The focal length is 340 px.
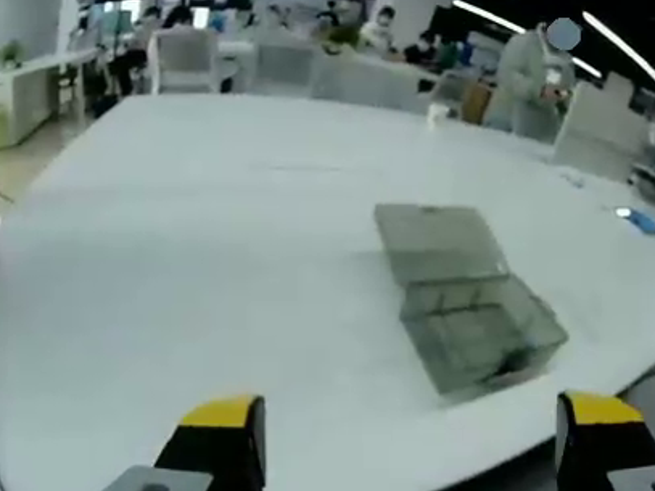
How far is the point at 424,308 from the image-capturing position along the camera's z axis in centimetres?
37.2

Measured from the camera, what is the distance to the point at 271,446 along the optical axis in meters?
0.237

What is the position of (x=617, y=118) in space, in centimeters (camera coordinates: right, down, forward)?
(121.5, -58.0, 101.5)

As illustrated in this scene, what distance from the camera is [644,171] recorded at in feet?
4.297

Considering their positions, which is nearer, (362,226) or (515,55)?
(362,226)

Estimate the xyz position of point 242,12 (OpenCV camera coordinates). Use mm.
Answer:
(-1790, -4145, 5060)

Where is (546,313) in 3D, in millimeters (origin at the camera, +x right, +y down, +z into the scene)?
(251, 80, 335)

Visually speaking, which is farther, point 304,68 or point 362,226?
point 304,68

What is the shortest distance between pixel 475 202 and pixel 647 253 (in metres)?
0.578

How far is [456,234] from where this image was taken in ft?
1.416

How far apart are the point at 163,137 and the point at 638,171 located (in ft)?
6.961

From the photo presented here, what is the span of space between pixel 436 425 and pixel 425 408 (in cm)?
2.1

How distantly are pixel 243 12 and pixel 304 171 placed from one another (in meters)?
6.202

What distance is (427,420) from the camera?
0.268m

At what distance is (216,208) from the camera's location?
1.658 ft

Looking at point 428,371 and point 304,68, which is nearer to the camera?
point 428,371

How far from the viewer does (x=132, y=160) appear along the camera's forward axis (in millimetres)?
609

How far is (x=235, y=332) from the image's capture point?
1.080ft

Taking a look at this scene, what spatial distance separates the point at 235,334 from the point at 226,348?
2.0 cm

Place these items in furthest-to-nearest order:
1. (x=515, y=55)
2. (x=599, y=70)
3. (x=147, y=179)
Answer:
(x=599, y=70) > (x=515, y=55) > (x=147, y=179)

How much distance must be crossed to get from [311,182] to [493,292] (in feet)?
1.212

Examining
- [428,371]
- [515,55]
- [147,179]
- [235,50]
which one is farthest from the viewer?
[235,50]

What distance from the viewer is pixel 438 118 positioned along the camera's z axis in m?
1.139
